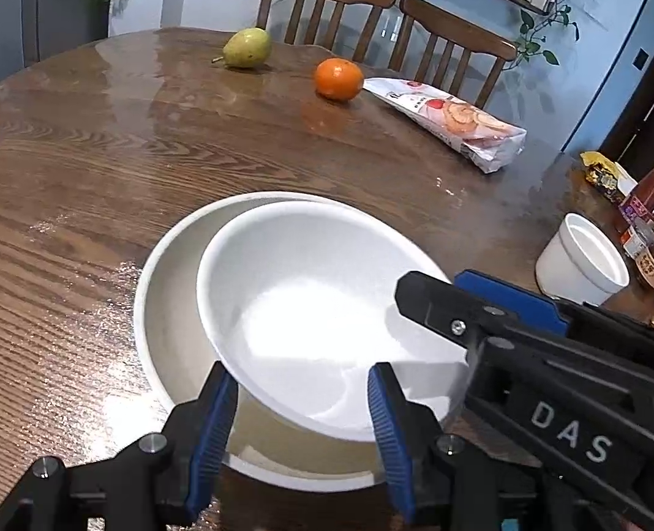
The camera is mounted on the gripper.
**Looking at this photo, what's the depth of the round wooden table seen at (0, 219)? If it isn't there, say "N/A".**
18.3 cm

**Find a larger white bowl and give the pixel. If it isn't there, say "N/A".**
(166, 306)

